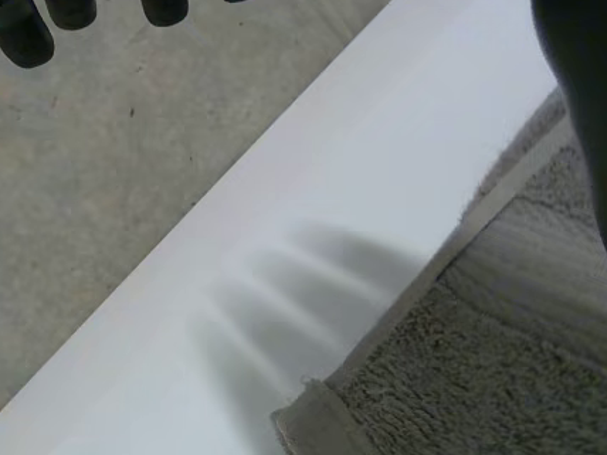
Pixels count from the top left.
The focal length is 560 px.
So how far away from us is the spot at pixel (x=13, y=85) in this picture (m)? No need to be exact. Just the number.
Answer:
0.43
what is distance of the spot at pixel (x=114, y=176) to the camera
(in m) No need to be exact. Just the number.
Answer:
0.48
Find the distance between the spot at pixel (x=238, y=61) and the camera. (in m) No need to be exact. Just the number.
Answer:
0.51
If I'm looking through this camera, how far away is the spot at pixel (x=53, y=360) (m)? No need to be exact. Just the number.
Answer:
0.47
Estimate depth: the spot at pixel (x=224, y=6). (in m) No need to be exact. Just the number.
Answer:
0.50
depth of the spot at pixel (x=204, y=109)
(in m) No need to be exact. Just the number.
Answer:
0.51
